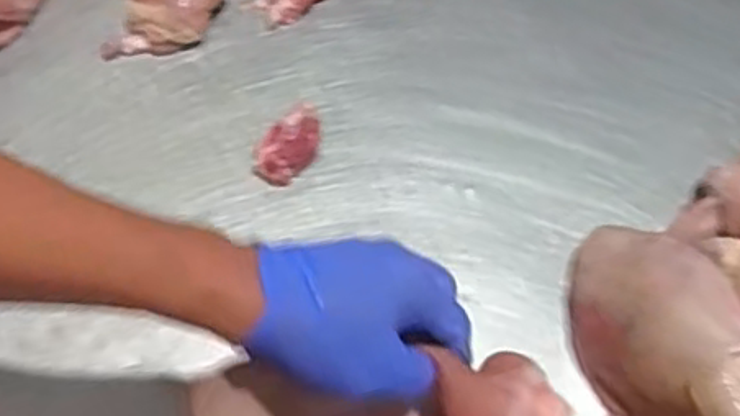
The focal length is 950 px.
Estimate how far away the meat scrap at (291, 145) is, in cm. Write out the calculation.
Edges: (256, 175), (319, 119)
True span ≈ 6.2 cm
Apparent span = √((319 − 256)² + (175 − 119)²) = 84 px
Depth = focal length × true span ÷ apparent span = 950 × 6.2 ÷ 84 = 70.1 cm
